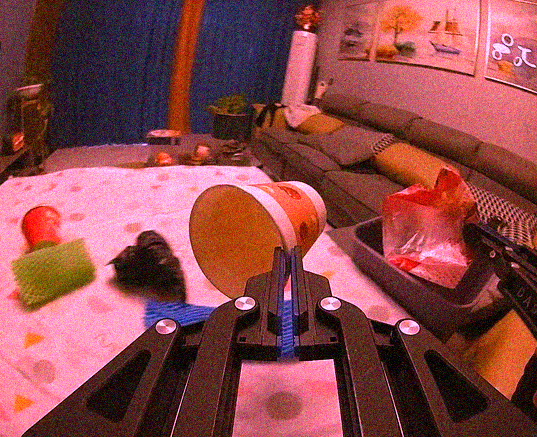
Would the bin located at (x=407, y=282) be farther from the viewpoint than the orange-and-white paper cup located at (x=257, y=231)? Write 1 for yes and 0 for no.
1
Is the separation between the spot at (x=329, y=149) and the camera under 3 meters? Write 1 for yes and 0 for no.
1
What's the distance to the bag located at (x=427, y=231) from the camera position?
The camera is separated from the bag located at (x=427, y=231) by 0.2 meters.
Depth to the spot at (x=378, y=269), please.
From the look of it, the spot at (x=378, y=269) is 0.3 meters from the camera.
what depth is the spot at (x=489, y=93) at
The spot at (x=489, y=93) has a depth from the camera of 1.2 meters.
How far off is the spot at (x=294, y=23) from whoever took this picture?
Relative to the camera, the spot at (x=294, y=23) sits at a depth of 2.8 meters.
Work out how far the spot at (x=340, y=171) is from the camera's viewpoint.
The depth of the spot at (x=340, y=171) is 1.7 meters.
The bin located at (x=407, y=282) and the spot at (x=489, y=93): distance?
The real-world distance between the bin located at (x=407, y=282) and the spot at (x=489, y=93) is approximately 2.0 meters.
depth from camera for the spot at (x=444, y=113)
The spot at (x=444, y=113) has a depth from the camera of 1.6 meters.
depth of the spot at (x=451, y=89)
The distance from the camera to the spot at (x=451, y=89) is 1.5 meters.
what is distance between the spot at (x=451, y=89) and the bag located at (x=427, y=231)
The direct distance between the spot at (x=451, y=89) and the bag located at (x=427, y=231) works out to 2.2 meters.
